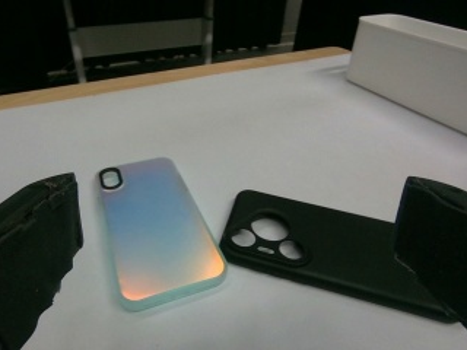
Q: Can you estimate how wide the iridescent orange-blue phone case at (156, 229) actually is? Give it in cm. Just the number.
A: 7.4
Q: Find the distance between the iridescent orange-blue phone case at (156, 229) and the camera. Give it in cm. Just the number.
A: 23.9
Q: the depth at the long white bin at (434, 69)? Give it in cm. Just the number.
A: 39.8
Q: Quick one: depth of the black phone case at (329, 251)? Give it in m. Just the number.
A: 0.225
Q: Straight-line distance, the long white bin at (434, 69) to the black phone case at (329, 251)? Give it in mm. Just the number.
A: 326
